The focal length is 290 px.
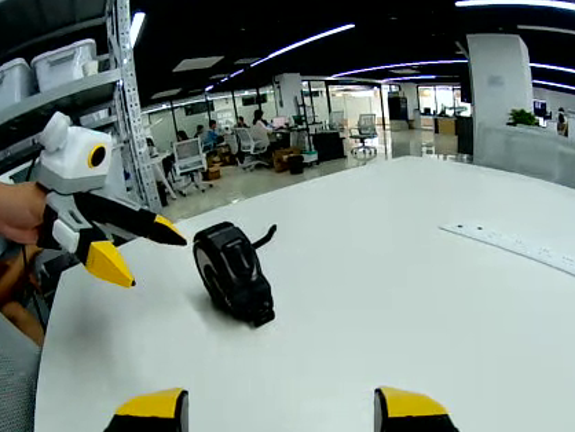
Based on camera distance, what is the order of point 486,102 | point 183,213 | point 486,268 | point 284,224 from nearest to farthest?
point 486,268, point 284,224, point 183,213, point 486,102

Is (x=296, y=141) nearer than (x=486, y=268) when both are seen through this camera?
No

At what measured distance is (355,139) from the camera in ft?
17.126

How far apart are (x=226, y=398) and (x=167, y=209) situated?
388.4 centimetres

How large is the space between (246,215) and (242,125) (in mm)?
5231

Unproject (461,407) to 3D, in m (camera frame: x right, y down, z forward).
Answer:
(0.120, 0.124, 0.138)

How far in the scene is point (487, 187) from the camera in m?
0.596

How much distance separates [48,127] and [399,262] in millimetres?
417

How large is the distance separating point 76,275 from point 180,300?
11.50 inches

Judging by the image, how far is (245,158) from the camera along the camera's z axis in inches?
205.71

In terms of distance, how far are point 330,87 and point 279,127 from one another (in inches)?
53.17

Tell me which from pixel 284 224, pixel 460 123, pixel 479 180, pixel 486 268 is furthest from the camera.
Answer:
pixel 460 123

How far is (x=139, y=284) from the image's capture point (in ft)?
1.214

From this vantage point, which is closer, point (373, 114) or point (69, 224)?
point (69, 224)

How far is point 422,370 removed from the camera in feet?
0.585

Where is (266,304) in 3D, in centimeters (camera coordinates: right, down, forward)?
(-2.0, 8.3, 26.4)

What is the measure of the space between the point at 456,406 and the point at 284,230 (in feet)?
1.236

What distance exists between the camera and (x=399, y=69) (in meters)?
5.078

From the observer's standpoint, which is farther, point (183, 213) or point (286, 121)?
point (286, 121)

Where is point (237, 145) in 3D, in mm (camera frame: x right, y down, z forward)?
(-949, -1373, 5424)

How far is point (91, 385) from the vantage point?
0.190 meters

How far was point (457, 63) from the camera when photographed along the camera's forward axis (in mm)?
4385

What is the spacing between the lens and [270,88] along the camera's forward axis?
5.588 metres
